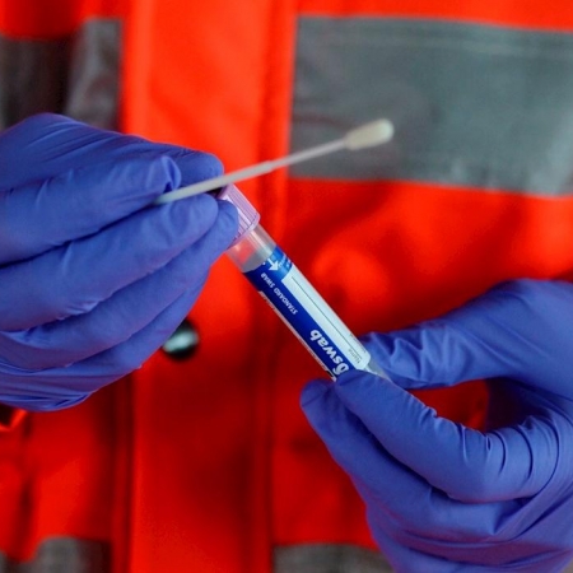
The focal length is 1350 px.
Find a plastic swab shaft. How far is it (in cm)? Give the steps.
Pixel: (260, 168)
Edge pixels: (153, 201), (392, 127)
Size in pixels = sqrt((392 - 153)**2 + (201 - 127)**2) = 250 px
Physical size ~ 7.3 cm
Distance = focal length * physical size / size in pixels = 1350 * 7.3 / 250 = 39.4 cm
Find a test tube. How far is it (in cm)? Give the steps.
Pixel: (293, 294)
Edge pixels: (217, 195), (382, 376)
Size in pixels = sqrt((382 - 217)**2 + (376 - 195)**2) = 245 px
Physical size ~ 8.3 cm
Distance = focal length * physical size / size in pixels = 1350 * 8.3 / 245 = 45.7 cm
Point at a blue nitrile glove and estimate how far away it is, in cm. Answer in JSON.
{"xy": [55, 257], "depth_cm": 43.4}
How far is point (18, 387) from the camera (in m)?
0.472
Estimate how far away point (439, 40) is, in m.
0.502
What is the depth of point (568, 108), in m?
0.503
